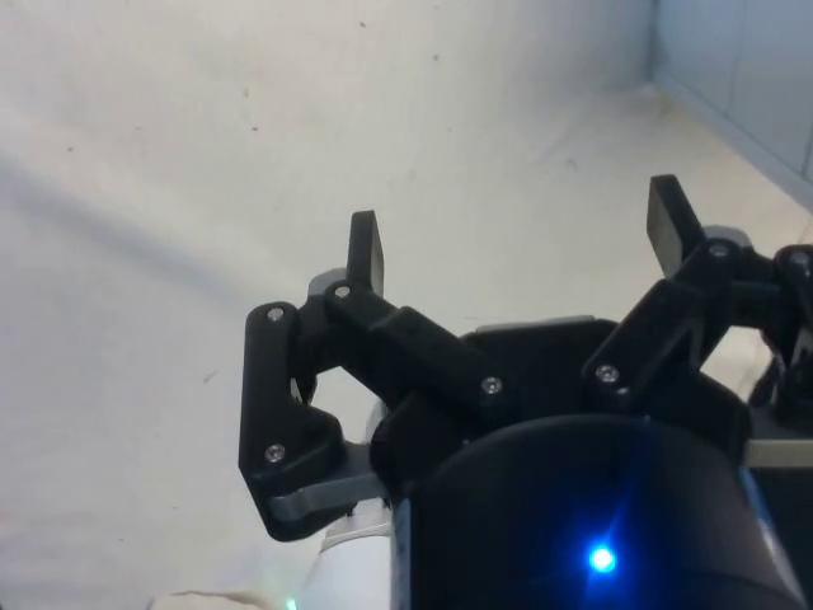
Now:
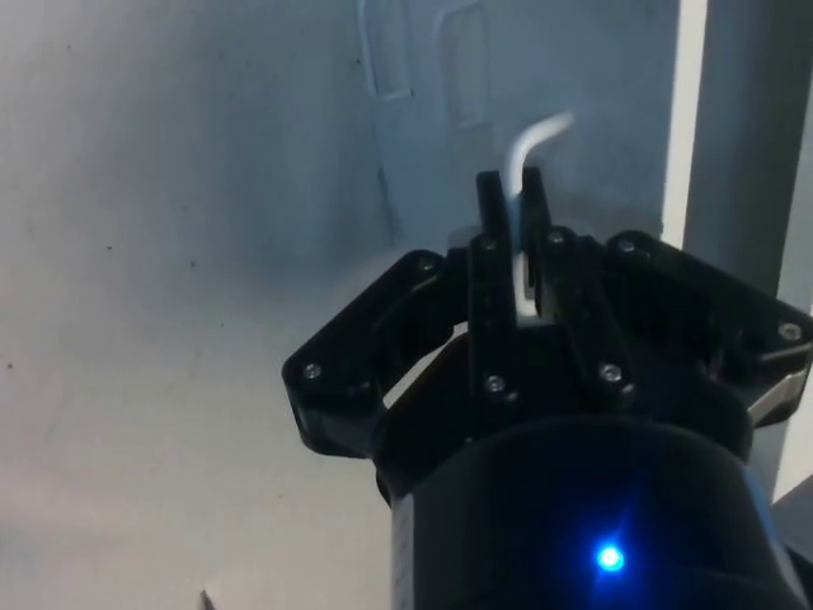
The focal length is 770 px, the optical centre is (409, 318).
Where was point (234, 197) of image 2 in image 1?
out of view
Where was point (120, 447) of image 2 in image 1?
[336, 232]
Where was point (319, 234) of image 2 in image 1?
[568, 46]
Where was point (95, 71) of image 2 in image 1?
out of view
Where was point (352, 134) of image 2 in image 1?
out of view
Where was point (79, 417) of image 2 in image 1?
[305, 194]
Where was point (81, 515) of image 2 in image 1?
[294, 287]
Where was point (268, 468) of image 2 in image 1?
[465, 286]
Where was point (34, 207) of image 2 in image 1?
out of view
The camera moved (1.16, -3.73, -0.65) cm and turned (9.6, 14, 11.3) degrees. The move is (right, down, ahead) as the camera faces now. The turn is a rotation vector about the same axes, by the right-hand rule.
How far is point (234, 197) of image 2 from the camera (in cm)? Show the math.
Same point in image 1: out of view, so can't triangulate
Depth ≈ 52.9 cm
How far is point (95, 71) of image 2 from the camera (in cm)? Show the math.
Same point in image 1: out of view, so can't triangulate
Depth ≈ 44.9 cm
